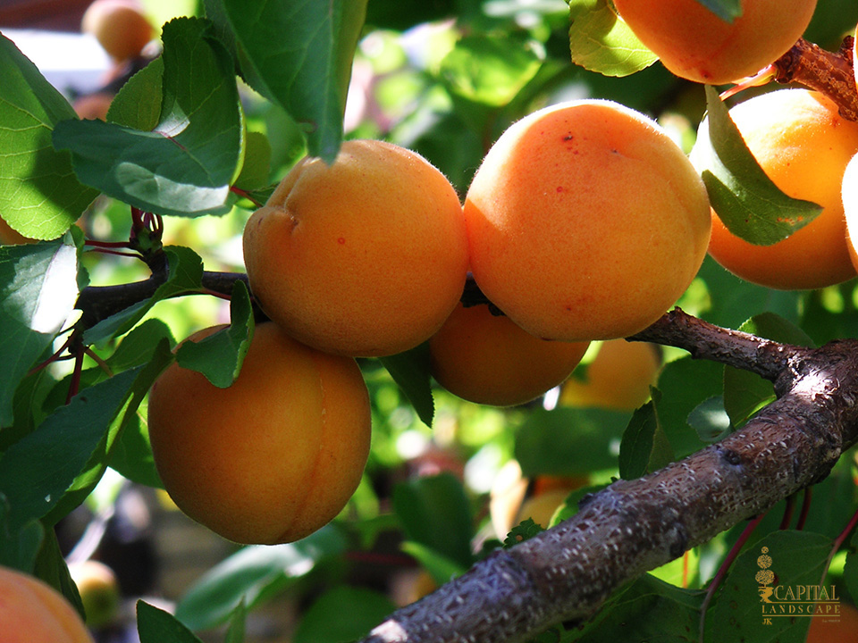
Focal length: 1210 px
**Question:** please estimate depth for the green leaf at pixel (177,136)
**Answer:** approx. 24 cm

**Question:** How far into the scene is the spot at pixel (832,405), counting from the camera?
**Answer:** approx. 26 cm

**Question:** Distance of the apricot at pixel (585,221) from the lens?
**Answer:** approx. 24 cm

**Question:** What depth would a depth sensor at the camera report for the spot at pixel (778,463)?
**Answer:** approx. 24 cm

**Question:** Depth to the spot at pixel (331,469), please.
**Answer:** approx. 27 cm

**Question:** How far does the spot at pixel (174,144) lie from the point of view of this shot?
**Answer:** approx. 24 cm

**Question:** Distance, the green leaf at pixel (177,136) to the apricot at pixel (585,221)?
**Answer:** approx. 8 cm

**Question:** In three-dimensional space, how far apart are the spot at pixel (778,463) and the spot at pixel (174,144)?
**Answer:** approx. 13 cm

